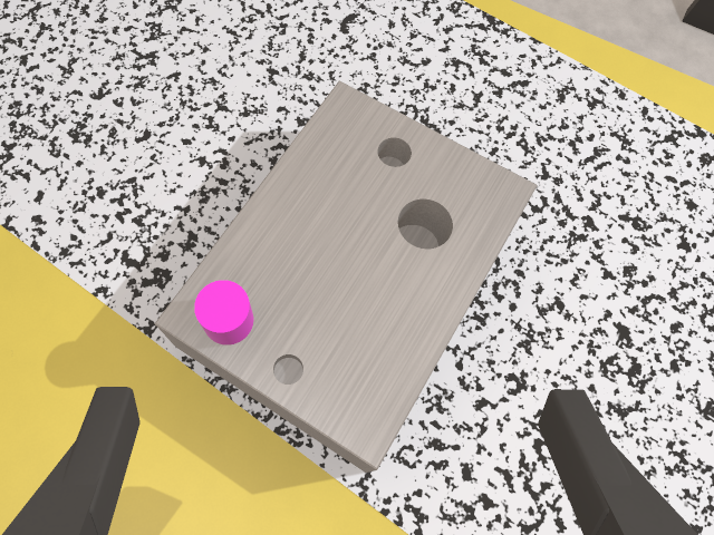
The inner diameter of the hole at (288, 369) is 10mm.
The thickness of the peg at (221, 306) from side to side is 17mm.
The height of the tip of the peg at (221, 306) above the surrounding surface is 17mm.
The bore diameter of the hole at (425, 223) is 20mm.
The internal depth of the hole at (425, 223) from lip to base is 23mm.
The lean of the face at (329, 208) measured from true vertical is 90°.
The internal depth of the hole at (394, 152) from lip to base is 14mm.
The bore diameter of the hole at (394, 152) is 13mm.
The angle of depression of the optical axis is 69°.
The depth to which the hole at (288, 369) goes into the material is 5mm.
